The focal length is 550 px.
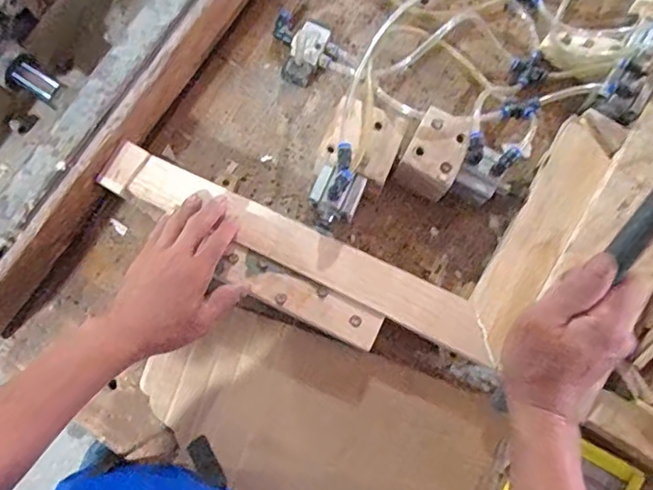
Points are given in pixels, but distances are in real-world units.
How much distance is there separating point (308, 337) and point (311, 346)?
0.010m

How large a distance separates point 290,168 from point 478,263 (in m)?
0.252

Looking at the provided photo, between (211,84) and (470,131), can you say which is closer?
(470,131)

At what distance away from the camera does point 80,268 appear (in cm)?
63.8

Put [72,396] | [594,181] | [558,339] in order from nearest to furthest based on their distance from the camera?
1. [558,339]
2. [72,396]
3. [594,181]

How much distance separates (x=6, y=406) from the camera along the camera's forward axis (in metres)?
0.430

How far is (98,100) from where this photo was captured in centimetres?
57.3

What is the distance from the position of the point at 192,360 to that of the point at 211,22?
39.8 cm

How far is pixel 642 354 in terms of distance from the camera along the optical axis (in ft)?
2.150

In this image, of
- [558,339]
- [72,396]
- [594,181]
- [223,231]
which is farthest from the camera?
[594,181]

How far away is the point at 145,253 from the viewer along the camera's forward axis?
21.92 inches

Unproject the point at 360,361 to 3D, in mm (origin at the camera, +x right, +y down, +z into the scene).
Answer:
(38, 135, 639)

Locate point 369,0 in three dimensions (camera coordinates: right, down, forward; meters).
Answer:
(0.056, -0.321, 0.728)

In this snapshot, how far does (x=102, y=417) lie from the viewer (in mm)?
613

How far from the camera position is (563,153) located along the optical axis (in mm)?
647

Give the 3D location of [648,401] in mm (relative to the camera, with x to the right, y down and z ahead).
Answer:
(359, 175, 640)

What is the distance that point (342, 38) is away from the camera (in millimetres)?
705

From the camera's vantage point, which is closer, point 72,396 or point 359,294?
point 72,396

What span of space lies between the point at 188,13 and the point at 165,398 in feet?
1.430

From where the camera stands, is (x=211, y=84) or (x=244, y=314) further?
(x=211, y=84)

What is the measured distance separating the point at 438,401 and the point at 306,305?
0.188 metres

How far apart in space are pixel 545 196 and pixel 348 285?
0.246 m

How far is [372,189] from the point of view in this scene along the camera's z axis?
656mm
